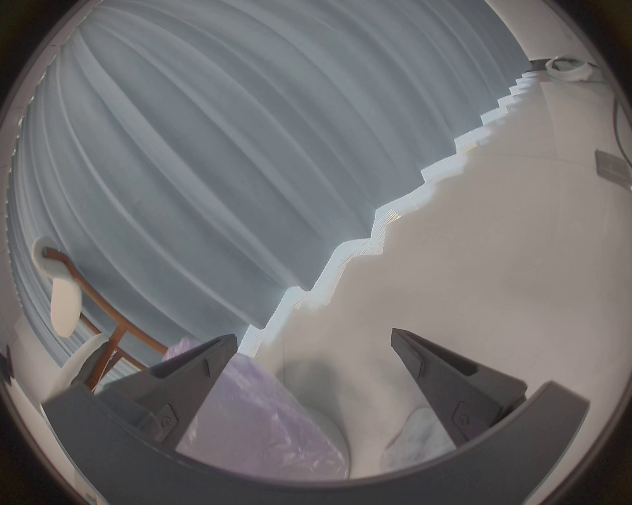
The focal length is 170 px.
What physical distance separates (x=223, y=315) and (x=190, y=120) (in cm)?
59.7

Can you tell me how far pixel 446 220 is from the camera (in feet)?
1.029

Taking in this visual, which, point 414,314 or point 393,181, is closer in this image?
point 414,314

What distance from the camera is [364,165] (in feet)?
1.318

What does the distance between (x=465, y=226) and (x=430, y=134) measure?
320mm

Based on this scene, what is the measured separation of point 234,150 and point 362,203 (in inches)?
14.43

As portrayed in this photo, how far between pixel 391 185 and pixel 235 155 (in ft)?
1.405

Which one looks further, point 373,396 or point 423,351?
point 373,396

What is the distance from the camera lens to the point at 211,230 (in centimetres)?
44.5

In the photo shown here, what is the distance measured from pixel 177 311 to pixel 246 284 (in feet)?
0.855

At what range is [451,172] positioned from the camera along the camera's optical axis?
40.4 centimetres

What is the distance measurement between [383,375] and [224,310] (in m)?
0.516

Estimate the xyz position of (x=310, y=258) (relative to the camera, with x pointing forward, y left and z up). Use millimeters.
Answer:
(483, 12, -16)

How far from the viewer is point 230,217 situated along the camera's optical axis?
36.8 centimetres

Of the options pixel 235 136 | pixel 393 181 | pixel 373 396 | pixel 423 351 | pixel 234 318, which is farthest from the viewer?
pixel 234 318

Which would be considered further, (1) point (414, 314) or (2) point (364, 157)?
(2) point (364, 157)

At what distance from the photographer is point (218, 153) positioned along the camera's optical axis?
1.143ft

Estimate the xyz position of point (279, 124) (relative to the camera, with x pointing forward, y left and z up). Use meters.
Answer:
(0.330, 0.082, 0.295)

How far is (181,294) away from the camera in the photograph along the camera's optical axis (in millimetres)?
456

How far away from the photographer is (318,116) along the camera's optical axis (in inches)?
13.04

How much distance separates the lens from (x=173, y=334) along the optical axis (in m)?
0.422

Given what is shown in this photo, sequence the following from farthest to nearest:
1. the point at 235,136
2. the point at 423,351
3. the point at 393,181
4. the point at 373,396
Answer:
the point at 393,181, the point at 235,136, the point at 373,396, the point at 423,351

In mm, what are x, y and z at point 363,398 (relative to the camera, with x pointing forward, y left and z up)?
(205, -74, -221)
